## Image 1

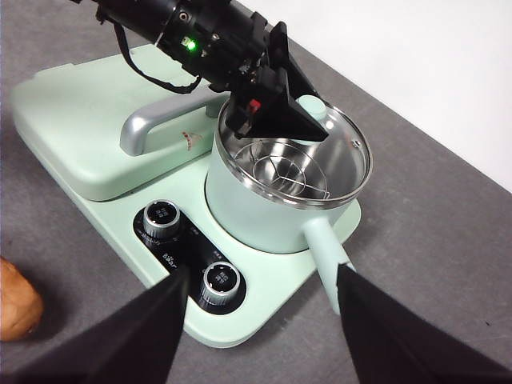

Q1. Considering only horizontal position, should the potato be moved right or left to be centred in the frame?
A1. right

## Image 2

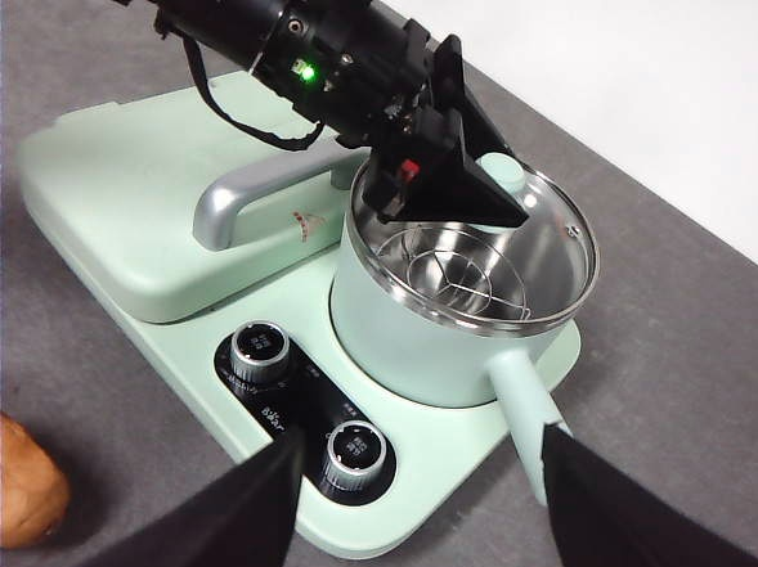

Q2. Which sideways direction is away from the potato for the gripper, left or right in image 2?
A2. right

